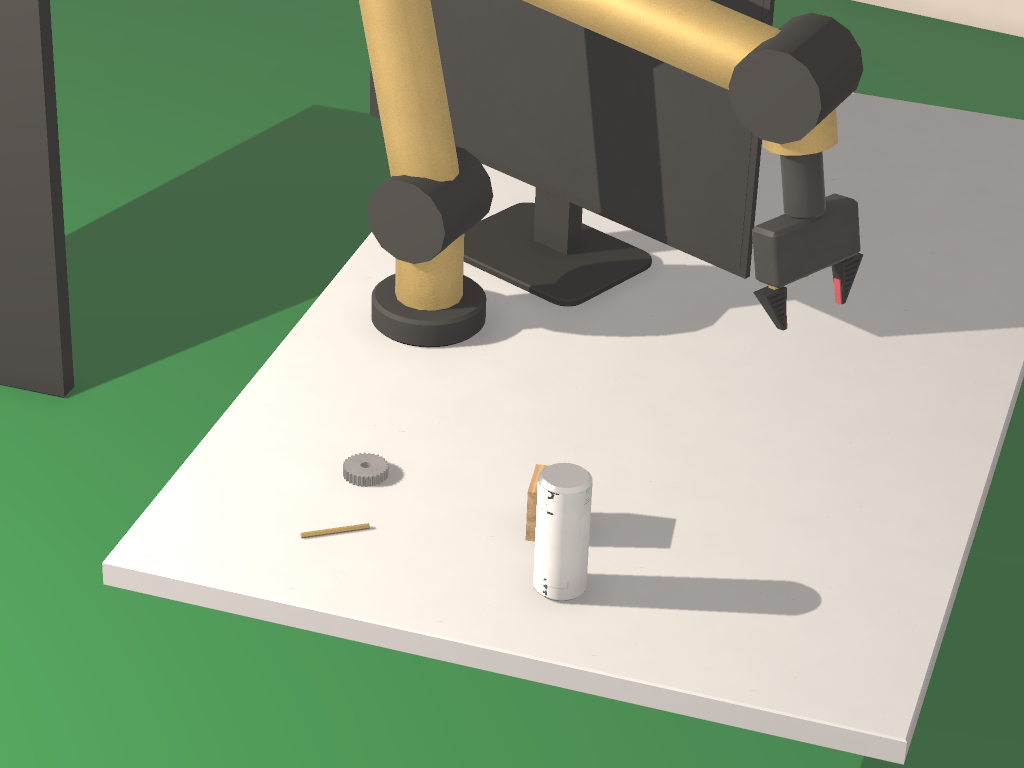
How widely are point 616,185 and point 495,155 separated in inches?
7.65

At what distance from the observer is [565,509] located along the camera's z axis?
251.4cm

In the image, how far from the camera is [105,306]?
431.3 cm

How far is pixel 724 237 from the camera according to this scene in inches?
116.90

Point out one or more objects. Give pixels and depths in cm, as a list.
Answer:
- can (562, 531): 252.7 cm
- gear (365, 469): 274.6 cm

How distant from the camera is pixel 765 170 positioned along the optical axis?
3.414 metres

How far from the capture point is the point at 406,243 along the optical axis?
9.642 ft

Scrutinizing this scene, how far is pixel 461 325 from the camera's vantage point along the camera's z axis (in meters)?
2.988

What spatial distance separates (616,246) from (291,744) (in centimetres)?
77.2

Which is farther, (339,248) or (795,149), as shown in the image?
(339,248)

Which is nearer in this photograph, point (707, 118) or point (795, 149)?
point (795, 149)

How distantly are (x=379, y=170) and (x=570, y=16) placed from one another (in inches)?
81.55

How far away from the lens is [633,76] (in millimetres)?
2974

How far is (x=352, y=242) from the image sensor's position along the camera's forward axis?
14.874 feet

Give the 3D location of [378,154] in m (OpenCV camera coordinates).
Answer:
(-0.248, -0.426, 4.834)

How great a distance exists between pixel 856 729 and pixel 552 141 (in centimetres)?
95.7

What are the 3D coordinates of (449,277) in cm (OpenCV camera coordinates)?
(-7.2, -12.2, 298.2)
